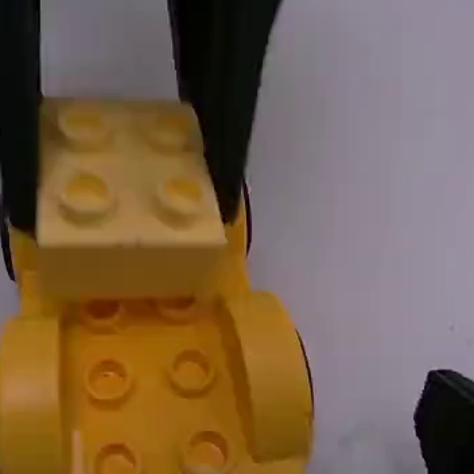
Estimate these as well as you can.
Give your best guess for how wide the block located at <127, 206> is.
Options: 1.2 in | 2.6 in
1.2 in
